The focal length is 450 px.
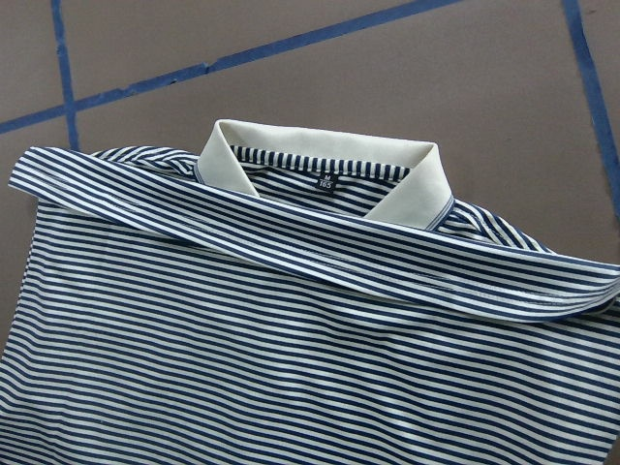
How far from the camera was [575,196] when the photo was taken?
0.295 m

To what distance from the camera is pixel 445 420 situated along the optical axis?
10.79 inches

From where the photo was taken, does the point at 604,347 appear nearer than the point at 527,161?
Yes

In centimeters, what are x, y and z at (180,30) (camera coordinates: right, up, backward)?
(-10.6, 16.3, -36.3)

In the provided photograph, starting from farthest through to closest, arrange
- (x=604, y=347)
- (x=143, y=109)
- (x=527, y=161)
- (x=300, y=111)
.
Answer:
(x=143, y=109), (x=300, y=111), (x=527, y=161), (x=604, y=347)

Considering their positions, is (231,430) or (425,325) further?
(231,430)

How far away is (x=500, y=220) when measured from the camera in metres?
0.289

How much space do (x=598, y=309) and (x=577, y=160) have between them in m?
0.100

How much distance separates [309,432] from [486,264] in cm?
15.6

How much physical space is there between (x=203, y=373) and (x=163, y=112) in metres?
0.205

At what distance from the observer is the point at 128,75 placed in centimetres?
37.1

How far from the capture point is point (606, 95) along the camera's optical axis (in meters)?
0.295

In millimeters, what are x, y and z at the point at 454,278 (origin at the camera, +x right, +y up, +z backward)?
(87, -29, -271)

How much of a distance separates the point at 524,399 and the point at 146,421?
25.8 centimetres

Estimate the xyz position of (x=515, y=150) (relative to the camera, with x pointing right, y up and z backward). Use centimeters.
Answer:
(13.9, 5.5, -30.4)

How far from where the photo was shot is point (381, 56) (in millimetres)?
328

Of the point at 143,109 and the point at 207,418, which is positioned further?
the point at 143,109

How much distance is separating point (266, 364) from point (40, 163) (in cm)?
22.4

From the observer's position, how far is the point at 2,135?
39.4cm

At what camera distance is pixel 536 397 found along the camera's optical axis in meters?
0.263

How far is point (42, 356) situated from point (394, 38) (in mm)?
363

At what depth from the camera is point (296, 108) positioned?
1.110 feet

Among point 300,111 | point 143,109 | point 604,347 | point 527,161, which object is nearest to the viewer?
point 604,347
